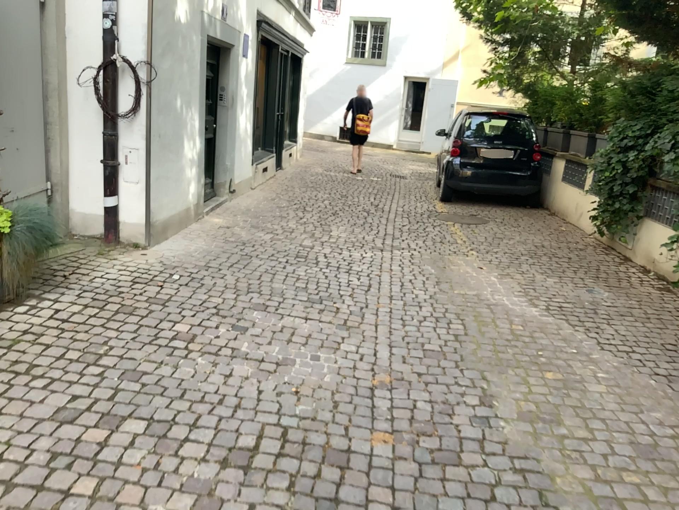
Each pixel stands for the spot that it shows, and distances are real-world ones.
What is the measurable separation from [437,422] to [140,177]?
3.24 metres

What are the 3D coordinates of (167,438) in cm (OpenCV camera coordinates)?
(-68, 75, 232)

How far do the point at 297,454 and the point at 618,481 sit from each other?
4.33ft

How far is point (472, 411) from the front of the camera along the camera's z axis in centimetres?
279

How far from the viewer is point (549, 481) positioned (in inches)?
90.6

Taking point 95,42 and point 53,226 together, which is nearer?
point 53,226

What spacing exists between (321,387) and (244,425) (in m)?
0.52

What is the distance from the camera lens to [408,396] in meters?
2.90

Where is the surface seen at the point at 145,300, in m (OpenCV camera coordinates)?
(-1.23, 0.29, 3.71)

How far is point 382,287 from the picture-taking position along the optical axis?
4660 millimetres

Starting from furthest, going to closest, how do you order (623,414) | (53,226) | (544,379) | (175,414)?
(53,226)
(544,379)
(623,414)
(175,414)

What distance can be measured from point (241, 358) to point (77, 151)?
107 inches

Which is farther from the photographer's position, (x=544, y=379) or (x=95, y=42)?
(x=95, y=42)

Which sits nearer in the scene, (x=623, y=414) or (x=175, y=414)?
(x=175, y=414)

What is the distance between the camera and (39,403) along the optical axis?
246 centimetres

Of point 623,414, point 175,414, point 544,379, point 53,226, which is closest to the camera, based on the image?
point 175,414

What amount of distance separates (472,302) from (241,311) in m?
1.83

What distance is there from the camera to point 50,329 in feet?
10.3

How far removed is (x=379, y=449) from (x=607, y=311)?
2825 mm

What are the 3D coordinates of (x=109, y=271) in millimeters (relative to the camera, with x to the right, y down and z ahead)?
(-1652, 115, 4164)

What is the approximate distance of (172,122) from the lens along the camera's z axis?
4977mm

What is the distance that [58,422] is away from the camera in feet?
7.70

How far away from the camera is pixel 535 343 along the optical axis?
370 centimetres
